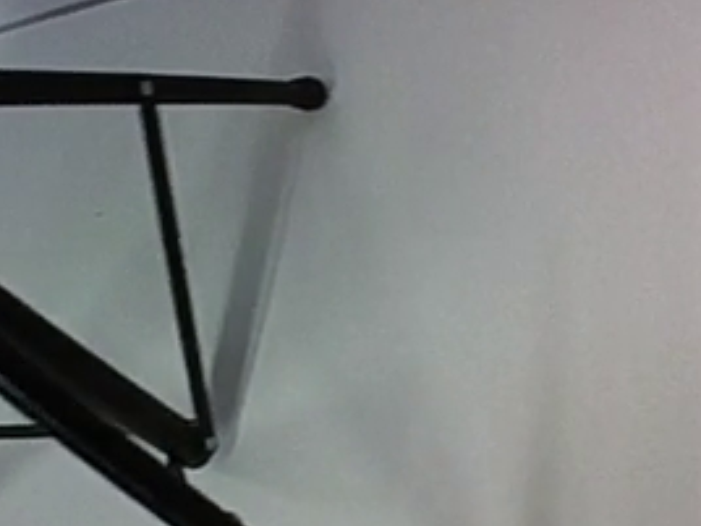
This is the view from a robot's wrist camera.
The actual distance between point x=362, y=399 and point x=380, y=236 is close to 8.4 centimetres.
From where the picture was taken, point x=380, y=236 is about 43.6 centimetres away.
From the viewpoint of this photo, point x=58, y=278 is 51.3 centimetres away.
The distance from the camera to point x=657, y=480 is 32.6 centimetres.
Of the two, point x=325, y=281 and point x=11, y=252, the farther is point x=11, y=252.
